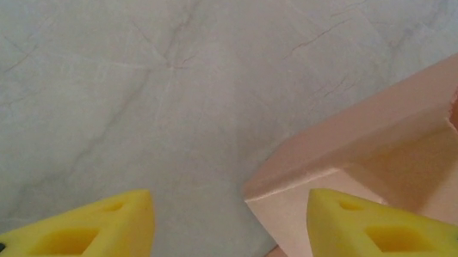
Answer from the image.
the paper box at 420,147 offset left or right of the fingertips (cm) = 4.9 right
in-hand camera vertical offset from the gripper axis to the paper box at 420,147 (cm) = 1.8 up
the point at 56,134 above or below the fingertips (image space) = above
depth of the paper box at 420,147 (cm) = 8.7
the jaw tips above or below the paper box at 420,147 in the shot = below
